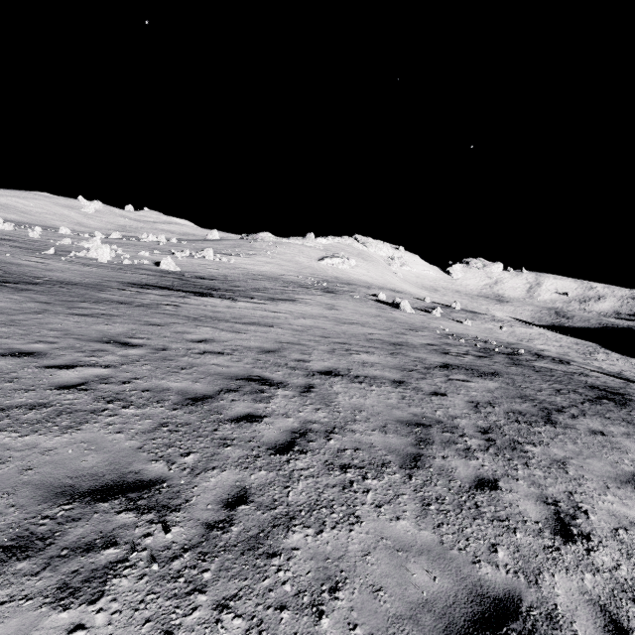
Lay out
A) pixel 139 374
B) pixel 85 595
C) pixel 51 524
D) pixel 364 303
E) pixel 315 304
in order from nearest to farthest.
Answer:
pixel 85 595, pixel 51 524, pixel 139 374, pixel 315 304, pixel 364 303

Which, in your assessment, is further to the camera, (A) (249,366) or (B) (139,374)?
(A) (249,366)

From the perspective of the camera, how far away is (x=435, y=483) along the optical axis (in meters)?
4.90

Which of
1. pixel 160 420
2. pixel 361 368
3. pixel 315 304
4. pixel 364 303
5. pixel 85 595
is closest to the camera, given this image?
pixel 85 595

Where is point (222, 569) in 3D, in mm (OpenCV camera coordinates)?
(-895, 2375, 2998)

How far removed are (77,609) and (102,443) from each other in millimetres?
2302

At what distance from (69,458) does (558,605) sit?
228 inches

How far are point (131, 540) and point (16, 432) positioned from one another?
2.66 m

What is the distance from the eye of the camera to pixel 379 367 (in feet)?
35.0

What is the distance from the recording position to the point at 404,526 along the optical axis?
155 inches

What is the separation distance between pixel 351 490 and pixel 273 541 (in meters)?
1.38

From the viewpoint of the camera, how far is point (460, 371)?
12172 mm

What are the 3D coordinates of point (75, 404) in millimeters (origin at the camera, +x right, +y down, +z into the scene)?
(-3980, 1430, 5230)

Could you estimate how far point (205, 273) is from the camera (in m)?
32.5

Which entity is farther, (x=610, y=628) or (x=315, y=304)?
(x=315, y=304)

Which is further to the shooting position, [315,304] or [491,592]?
[315,304]

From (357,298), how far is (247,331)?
83.8 feet

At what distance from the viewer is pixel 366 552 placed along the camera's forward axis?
3.46 meters

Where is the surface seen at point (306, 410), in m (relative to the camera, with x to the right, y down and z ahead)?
(-0.24, 1.92, 6.57)

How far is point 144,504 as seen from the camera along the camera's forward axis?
11.6 ft

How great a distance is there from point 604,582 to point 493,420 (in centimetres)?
445

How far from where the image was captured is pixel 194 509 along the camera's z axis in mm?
3605

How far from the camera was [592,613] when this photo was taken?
3.28 meters
